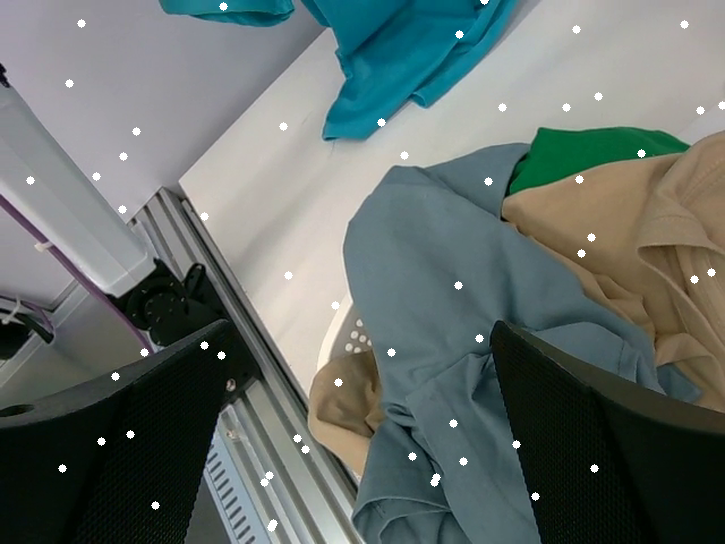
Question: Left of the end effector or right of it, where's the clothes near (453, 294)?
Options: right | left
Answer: right

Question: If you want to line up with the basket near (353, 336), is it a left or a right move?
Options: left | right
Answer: left

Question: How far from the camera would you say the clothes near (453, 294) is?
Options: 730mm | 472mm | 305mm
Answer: 305mm

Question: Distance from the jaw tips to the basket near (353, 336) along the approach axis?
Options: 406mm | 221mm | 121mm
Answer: 121mm

